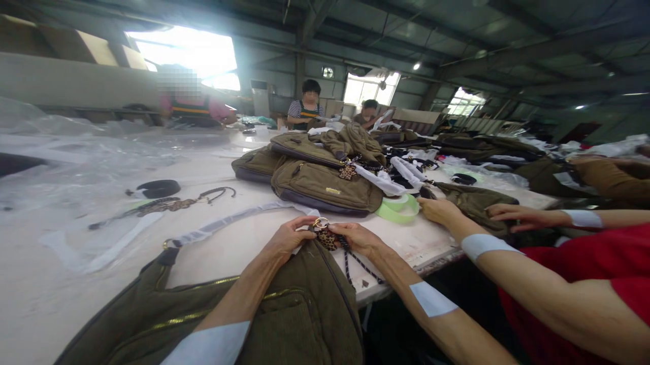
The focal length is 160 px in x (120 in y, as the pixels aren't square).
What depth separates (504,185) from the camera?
753 mm

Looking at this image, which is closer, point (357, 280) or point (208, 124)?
point (357, 280)

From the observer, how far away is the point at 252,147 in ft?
3.460

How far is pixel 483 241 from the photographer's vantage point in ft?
1.048

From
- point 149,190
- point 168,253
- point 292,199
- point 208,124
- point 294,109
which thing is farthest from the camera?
point 294,109

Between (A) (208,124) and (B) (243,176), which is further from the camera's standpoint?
(A) (208,124)

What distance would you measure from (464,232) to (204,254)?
590mm

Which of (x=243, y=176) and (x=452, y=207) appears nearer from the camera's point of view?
(x=452, y=207)

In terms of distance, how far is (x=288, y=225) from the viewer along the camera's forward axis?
0.323 meters

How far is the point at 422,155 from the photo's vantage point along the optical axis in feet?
3.483

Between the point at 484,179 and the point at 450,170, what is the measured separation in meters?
0.160

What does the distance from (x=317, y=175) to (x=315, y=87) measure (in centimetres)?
174.5

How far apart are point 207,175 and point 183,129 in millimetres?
972

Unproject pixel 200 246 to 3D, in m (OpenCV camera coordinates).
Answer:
(-0.264, 0.183, 0.333)

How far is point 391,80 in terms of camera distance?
258.28 inches

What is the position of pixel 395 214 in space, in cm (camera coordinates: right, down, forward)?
(20.3, 13.0, 46.4)

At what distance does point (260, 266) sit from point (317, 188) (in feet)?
0.839

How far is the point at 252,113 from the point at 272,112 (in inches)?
30.89

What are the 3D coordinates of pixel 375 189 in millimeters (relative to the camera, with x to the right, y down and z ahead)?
(154, 36, 491)

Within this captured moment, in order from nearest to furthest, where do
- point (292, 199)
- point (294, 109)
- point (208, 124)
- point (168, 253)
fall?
point (168, 253)
point (292, 199)
point (208, 124)
point (294, 109)

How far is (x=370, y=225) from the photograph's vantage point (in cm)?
46.1

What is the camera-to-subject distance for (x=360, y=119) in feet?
6.894

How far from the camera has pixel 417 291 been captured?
0.254 metres
